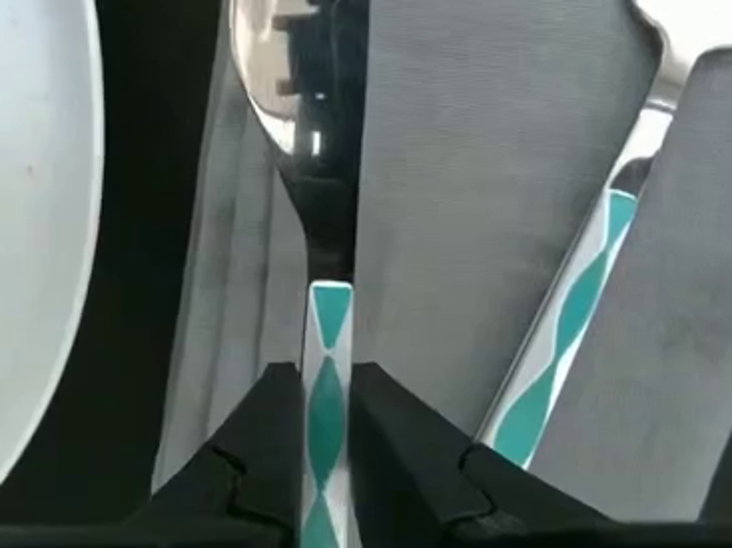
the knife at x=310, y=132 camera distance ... 0.107 m
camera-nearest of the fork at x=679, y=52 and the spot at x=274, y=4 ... the spot at x=274, y=4
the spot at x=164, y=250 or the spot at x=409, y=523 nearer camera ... the spot at x=409, y=523
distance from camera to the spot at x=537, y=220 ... 0.129 m
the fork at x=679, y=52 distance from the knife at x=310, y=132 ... 0.070 m
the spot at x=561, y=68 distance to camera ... 0.124 m
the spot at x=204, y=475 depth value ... 0.065 m
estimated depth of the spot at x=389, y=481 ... 0.077 m
